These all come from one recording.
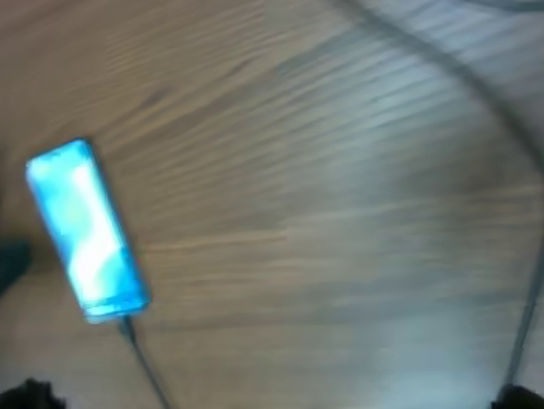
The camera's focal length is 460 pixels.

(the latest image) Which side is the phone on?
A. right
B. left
B. left

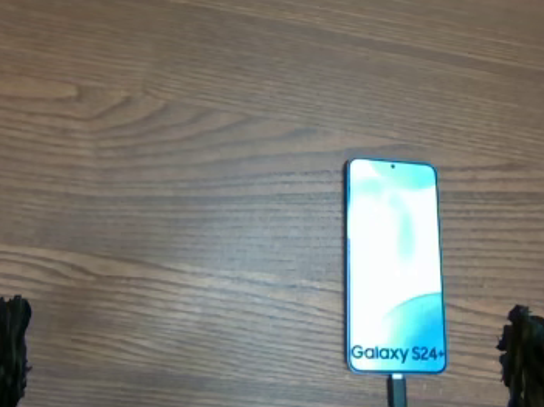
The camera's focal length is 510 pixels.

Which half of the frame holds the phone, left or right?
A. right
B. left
A. right

